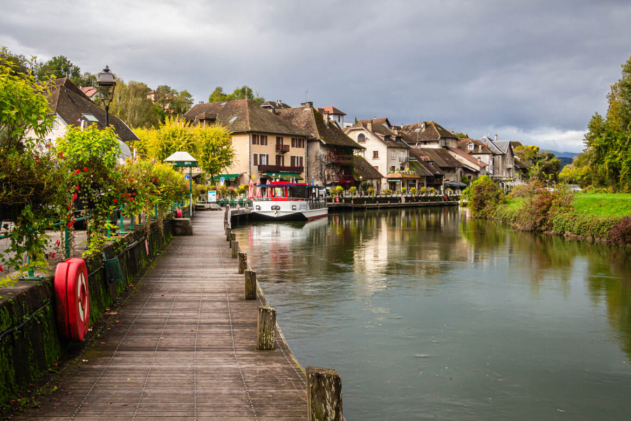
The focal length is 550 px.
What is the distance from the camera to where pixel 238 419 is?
19.9 feet

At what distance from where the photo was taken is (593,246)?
30.3 metres

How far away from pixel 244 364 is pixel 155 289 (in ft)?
18.7

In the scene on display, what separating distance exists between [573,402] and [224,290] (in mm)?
7725

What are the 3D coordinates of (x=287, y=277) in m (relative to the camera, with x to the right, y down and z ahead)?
(-1.06, 2.55, 20.94)

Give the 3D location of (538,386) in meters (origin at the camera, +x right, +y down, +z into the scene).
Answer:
(4.04, 3.18, 9.89)

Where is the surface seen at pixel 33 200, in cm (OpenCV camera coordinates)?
(-324, -11, 627)

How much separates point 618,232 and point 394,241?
12509 millimetres

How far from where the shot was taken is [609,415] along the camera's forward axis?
29.0 ft

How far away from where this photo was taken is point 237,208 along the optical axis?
165 ft

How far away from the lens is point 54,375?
6.98 meters

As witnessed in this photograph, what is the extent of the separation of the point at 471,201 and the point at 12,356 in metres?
54.4

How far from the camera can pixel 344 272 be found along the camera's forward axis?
868 inches

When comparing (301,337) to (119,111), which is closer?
(301,337)

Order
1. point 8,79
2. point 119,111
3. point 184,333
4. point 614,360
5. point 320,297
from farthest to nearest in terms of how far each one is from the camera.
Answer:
1. point 119,111
2. point 320,297
3. point 614,360
4. point 184,333
5. point 8,79

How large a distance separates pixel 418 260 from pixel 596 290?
852cm

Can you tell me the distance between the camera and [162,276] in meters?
14.6

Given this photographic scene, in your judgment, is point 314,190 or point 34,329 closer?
point 34,329

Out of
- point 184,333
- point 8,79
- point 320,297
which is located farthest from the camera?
point 320,297

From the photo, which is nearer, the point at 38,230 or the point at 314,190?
the point at 38,230

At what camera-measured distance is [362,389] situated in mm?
9648

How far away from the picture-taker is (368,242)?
34219mm

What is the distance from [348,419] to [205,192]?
46.1 m
